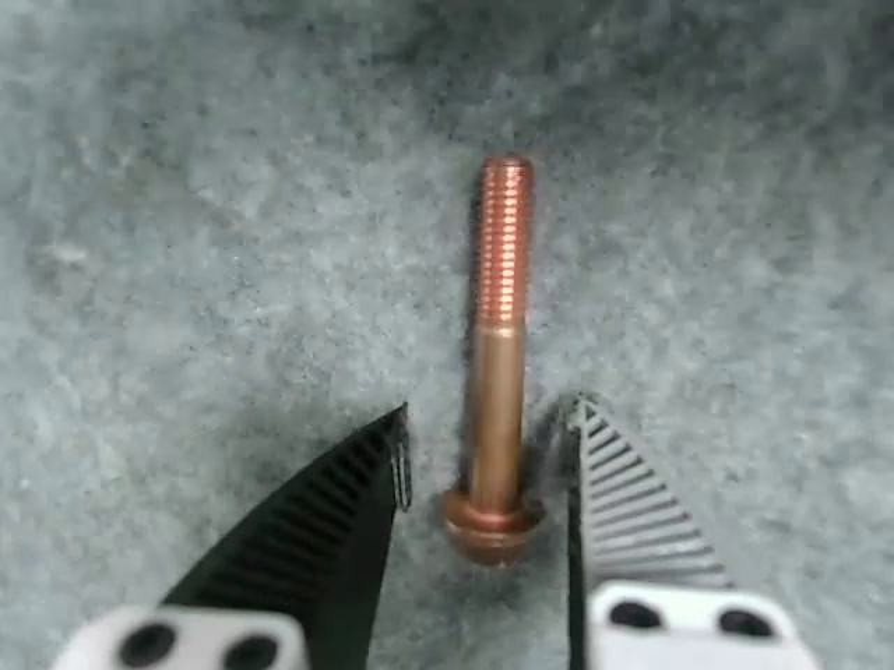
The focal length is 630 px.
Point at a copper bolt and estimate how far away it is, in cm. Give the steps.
Location: (489, 517)
Edge pixels: (483, 167), (493, 565)
Size in pixels = √((493 - 483)² + (565 - 167)²) = 398 px
Actual size ≈ 7.9 cm
Distance from the camera = focal length · actual size / size in pixels = 630 · 7.9 / 398 = 12.5 cm
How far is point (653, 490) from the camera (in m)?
0.099
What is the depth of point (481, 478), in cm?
12.9
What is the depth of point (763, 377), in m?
0.121
